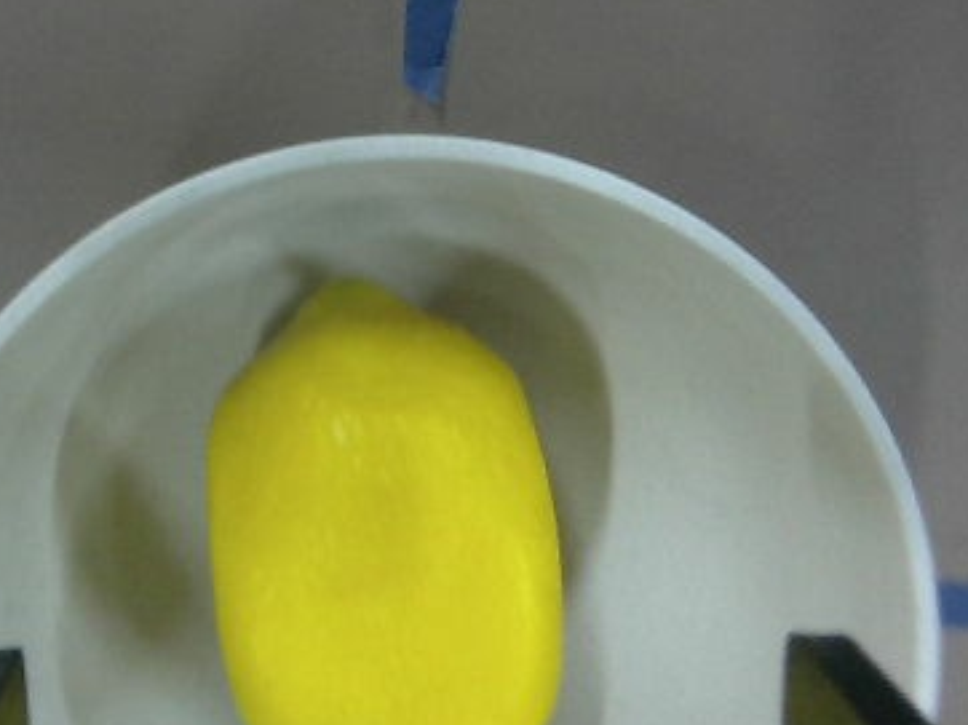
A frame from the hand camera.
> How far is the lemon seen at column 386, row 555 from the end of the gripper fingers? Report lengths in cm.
2.7
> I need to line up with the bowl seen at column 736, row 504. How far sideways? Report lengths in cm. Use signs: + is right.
6.0
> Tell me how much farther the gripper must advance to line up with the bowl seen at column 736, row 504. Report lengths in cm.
4.8
